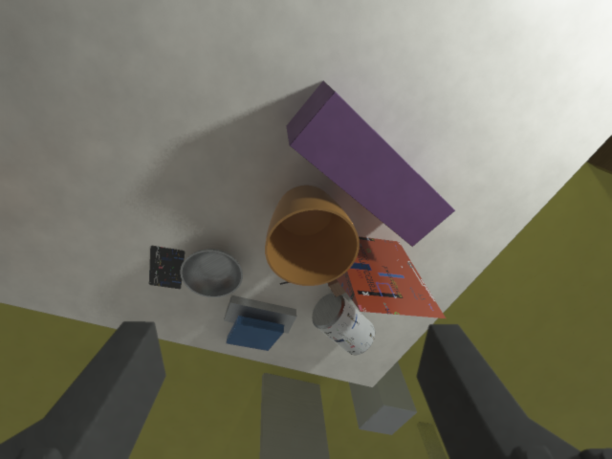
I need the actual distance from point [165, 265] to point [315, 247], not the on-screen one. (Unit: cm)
~25.6 centimeters
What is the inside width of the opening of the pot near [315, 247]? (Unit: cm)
~11.9 centimeters
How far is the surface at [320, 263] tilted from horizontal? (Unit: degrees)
~82°
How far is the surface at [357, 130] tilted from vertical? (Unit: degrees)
~90°
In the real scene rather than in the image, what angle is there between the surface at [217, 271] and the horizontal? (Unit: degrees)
~0°
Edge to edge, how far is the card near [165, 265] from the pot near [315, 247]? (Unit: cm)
~16.3 centimeters
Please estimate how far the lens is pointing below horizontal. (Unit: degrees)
~58°
